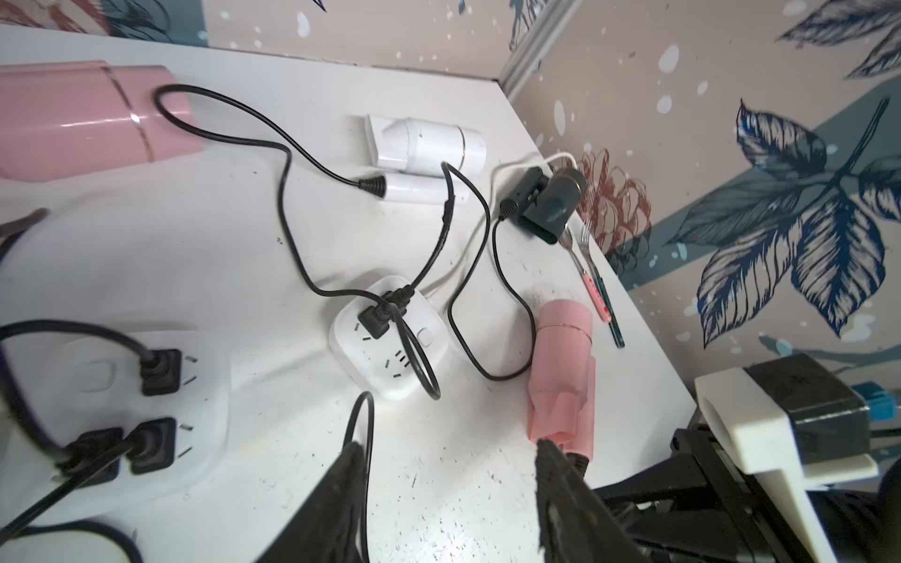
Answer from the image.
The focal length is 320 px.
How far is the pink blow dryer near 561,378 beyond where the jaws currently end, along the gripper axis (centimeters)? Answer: Looks like 19.7 centimeters.
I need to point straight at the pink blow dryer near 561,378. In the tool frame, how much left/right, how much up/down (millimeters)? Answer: Aligning the claw with the pink blow dryer near 561,378 in the gripper frame takes 123 millimeters to the right and 161 millimeters down.
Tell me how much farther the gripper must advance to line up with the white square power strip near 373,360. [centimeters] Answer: 15.7 centimeters from the fingertips.
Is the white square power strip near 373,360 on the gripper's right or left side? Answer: Pretty sure it's left.
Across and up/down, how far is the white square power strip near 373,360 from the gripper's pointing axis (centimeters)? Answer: Move 6.7 centimeters to the left and 10.3 centimeters down.
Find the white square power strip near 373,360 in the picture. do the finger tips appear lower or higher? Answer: The finger tips are lower in the picture.
